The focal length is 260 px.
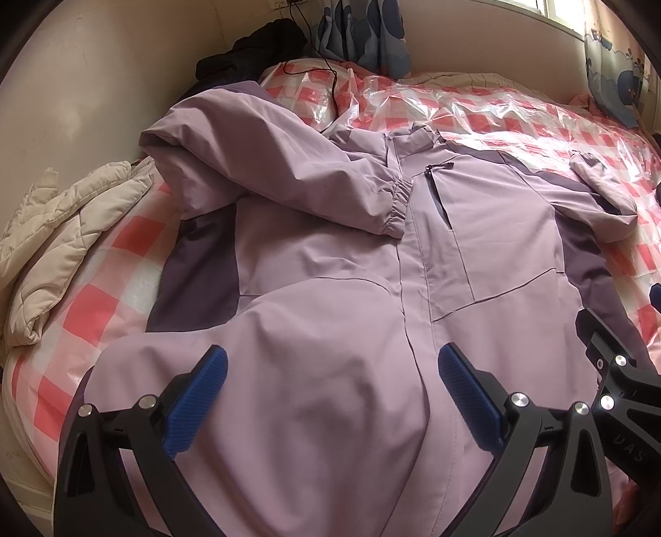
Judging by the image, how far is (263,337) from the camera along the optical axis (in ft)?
0.495

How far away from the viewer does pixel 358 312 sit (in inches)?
7.21

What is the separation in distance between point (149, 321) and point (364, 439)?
0.752 ft

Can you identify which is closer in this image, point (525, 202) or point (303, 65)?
point (525, 202)

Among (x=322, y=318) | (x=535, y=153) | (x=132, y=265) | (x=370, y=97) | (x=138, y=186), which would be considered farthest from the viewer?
(x=370, y=97)

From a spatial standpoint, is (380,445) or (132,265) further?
(132,265)

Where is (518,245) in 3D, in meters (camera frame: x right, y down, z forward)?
(0.217, -0.028, 0.241)

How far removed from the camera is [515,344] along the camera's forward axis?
0.561 feet

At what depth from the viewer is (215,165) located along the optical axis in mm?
259

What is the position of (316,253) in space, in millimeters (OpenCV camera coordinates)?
(-16, -17, 291)

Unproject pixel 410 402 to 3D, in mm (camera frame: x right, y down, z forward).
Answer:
(46, 77, 130)

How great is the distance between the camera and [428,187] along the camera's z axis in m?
0.383

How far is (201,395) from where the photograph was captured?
3.27 inches

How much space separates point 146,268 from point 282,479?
264 mm

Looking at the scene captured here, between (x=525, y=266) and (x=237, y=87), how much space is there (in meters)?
0.422

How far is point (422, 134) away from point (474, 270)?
0.326m

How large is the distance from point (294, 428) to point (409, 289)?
186 millimetres

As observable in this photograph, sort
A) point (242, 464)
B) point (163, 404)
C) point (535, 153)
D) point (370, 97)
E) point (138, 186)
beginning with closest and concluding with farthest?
point (163, 404)
point (242, 464)
point (138, 186)
point (535, 153)
point (370, 97)

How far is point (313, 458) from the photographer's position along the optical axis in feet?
0.372

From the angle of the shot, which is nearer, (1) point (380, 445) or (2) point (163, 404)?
(2) point (163, 404)

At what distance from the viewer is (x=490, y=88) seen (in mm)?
630

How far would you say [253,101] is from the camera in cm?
28.0

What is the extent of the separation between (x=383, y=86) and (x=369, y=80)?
48 mm
